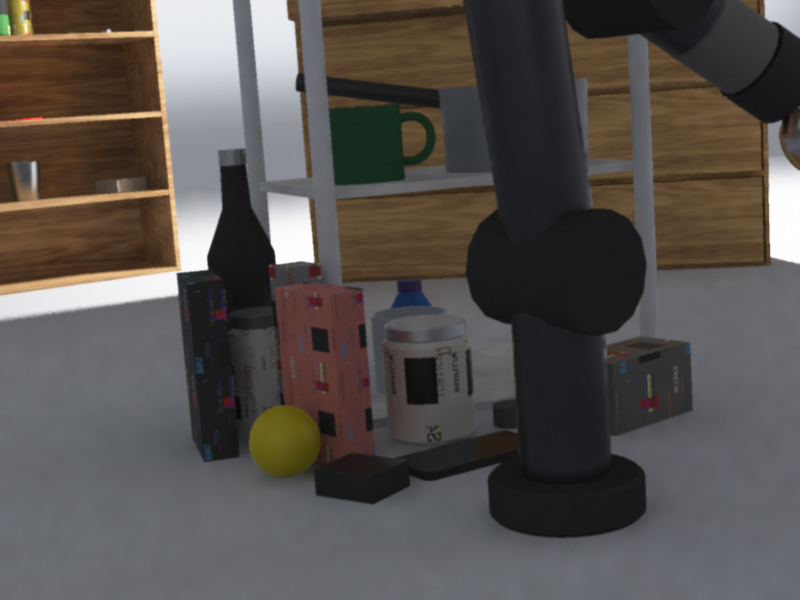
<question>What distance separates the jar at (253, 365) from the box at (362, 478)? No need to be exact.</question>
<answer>0.3 metres</answer>
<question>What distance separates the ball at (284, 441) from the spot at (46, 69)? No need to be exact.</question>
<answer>2.0 metres</answer>
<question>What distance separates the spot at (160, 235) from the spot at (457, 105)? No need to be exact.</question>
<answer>1.6 metres</answer>
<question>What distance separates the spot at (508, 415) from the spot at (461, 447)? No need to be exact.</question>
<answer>0.1 metres</answer>
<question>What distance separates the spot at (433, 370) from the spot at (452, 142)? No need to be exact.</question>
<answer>0.3 metres</answer>
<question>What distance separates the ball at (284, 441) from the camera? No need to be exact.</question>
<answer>1.1 metres</answer>
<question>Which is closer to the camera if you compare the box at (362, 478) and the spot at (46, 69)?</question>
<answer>The box at (362, 478)</answer>
